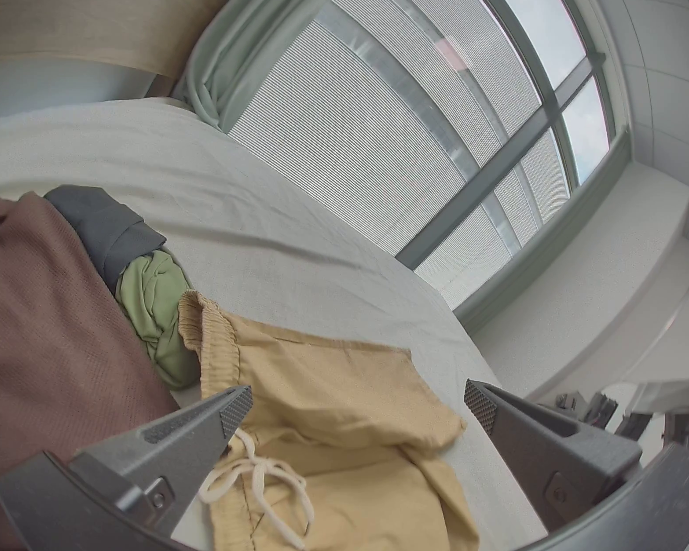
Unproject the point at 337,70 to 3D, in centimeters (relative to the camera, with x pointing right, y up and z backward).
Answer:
(-4.0, 93.1, -80.8)

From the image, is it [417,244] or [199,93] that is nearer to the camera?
[199,93]

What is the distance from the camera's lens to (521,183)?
49.62 inches

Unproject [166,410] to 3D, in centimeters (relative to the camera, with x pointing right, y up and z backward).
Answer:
(-13.8, -10.5, -13.3)

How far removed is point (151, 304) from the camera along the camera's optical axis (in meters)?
0.165

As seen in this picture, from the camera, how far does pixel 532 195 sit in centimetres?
132.7

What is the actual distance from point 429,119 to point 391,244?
0.789 meters

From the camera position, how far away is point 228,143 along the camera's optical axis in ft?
2.469

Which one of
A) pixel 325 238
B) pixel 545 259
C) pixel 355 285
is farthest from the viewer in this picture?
pixel 545 259

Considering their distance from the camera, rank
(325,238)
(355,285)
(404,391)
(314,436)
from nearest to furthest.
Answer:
1. (314,436)
2. (404,391)
3. (355,285)
4. (325,238)

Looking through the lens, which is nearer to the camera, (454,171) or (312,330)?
(312,330)

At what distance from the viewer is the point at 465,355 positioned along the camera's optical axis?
2.883 ft

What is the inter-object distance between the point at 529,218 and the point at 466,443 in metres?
1.782

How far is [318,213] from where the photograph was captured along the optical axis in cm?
90.2

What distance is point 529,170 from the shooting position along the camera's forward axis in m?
1.216

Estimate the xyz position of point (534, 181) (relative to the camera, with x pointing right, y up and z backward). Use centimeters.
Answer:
(138.9, 68.8, -126.7)

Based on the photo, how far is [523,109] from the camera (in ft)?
3.392

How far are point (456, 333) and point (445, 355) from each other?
0.421 metres

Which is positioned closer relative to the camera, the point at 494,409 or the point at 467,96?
the point at 494,409

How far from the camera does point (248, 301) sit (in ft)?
1.000

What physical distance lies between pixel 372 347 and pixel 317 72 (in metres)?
1.127

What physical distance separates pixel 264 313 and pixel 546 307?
2183 millimetres

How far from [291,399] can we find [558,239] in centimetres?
230.6
